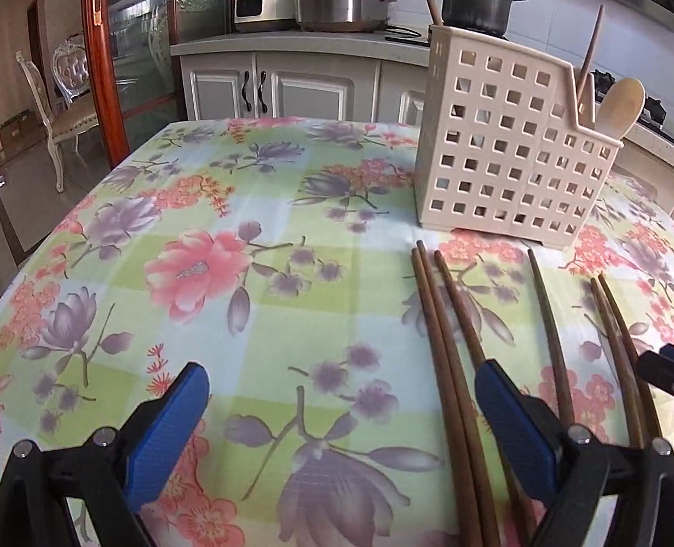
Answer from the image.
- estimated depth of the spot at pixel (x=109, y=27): 717 millimetres.
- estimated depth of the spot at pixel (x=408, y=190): 294 millimetres.
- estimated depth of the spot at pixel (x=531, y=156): 192 millimetres.
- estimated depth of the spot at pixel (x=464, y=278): 214 millimetres.
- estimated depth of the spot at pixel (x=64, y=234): 239 millimetres.
